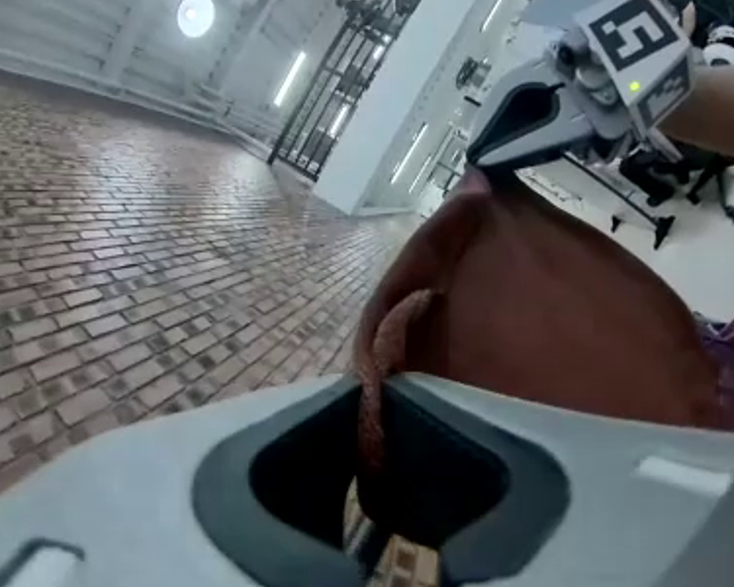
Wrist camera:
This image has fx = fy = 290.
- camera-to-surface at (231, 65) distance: 3.68 m
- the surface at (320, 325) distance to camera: 1.26 m
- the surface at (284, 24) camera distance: 3.79 m
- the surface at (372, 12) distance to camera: 2.99 m
